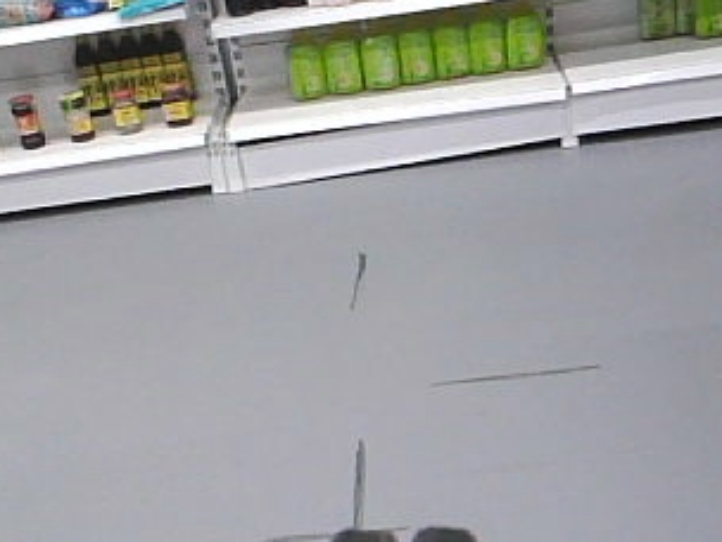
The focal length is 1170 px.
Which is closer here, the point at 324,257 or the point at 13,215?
the point at 324,257

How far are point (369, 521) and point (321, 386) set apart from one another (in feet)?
1.444

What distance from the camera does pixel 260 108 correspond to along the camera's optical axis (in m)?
3.350

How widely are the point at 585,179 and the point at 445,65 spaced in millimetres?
606

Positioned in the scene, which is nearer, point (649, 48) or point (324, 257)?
point (324, 257)

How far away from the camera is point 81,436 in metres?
2.096

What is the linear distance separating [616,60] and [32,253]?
5.362ft

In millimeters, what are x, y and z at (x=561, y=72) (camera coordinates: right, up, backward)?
(546, 541, -3222)

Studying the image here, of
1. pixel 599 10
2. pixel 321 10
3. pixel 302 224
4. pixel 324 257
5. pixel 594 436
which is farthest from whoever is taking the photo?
pixel 599 10

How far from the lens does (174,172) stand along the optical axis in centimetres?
318.9

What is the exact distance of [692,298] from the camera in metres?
2.225

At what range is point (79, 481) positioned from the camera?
76.96 inches

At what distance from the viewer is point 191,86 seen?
11.043 ft

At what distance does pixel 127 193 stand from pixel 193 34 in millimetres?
541

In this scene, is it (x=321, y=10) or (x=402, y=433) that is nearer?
(x=402, y=433)

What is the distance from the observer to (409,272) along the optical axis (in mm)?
2540

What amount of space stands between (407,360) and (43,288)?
1.025 m

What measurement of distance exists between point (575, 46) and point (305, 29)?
79.4 centimetres

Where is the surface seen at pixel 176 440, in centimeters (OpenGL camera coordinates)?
(-31.8, -29.4, -202.8)

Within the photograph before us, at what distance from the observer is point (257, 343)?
2330 millimetres

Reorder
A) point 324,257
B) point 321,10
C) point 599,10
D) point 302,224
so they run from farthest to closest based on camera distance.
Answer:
point 599,10 > point 321,10 > point 302,224 > point 324,257

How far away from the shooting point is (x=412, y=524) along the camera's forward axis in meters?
1.704

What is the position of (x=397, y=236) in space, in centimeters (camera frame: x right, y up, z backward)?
(8.3, 7.9, -273.4)
